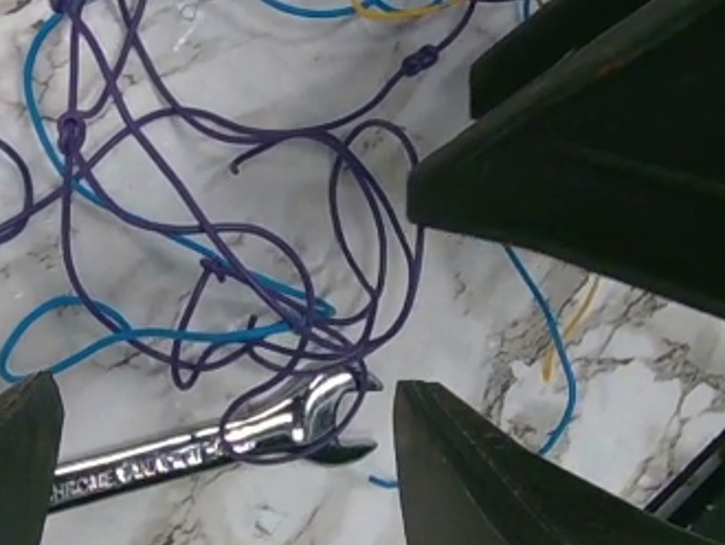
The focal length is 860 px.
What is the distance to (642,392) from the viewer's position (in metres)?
0.303

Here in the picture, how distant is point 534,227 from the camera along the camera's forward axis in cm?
17.9

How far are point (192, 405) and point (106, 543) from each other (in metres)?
0.041

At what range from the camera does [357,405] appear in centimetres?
24.3

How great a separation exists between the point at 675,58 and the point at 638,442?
18.3 cm

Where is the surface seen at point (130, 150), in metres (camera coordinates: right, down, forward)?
(-0.059, -0.031, 0.214)

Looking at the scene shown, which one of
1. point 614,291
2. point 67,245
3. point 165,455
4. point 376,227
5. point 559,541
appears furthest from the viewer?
point 614,291

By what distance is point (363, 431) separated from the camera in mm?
248

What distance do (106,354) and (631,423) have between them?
181 mm

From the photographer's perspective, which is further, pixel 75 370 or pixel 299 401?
pixel 299 401

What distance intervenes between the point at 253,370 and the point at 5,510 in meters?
0.120

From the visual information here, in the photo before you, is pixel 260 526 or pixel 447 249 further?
pixel 447 249

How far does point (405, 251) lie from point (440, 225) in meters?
0.060

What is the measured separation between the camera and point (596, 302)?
292 mm

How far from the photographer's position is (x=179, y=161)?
220 mm

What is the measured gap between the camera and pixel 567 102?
162 millimetres

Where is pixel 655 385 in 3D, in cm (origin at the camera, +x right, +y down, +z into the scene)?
(10.0, 3.9, 30.5)

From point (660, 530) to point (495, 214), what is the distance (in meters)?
0.102

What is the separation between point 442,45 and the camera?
0.836 feet

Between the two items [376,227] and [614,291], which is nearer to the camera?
[376,227]

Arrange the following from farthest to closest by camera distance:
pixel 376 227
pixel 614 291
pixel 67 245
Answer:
pixel 614 291
pixel 376 227
pixel 67 245

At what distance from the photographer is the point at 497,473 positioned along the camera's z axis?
102 mm

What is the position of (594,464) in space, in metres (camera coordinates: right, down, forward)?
(0.076, 0.064, 0.293)
